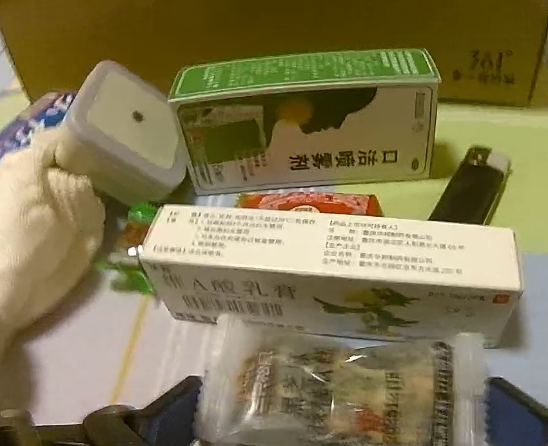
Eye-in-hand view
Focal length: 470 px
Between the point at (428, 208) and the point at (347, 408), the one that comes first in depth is the point at (347, 408).
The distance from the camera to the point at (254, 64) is 0.212 metres.
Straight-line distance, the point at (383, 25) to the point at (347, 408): 0.194 metres.
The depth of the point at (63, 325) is 0.195 metres.
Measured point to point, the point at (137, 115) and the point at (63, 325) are 0.105 metres apart.
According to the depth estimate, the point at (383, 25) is 0.237 metres from the camera.
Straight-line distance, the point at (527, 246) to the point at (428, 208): 0.049 metres.
